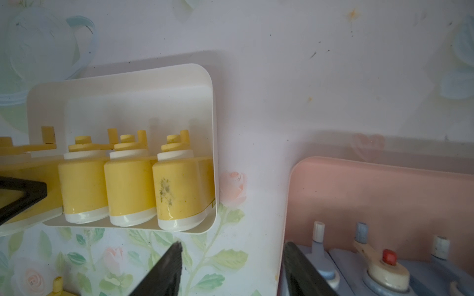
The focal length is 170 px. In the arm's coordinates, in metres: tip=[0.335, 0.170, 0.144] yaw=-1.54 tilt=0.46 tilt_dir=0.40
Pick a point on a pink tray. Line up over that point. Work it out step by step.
Pink tray: pixel (359, 194)
Where the gripper would land: (251, 189)
Error right in the picture ≈ 0.131 m
Error up in the picture ≈ 0.001 m
Picture right, in the arm's axes = (cos(yaw), sin(yaw)) = (cos(-1.54), sin(-1.54)) = (0.031, -1.000)
Picture up, in the arm's axes = (-sin(yaw), cos(yaw)) = (1.000, 0.031)
Move = error right · picture right + error up · picture up = 0.131 · (0.031, -1.000) + 0.001 · (1.000, 0.031) = (0.005, -0.131) m
Target = tip + move = (0.335, 0.170) + (0.005, -0.131) = (0.340, 0.039) m
Length of the move = √(0.005² + (-0.131)²) = 0.131 m
Already lined up (within 0.02 m)? 0.131 ≥ 0.02, so no
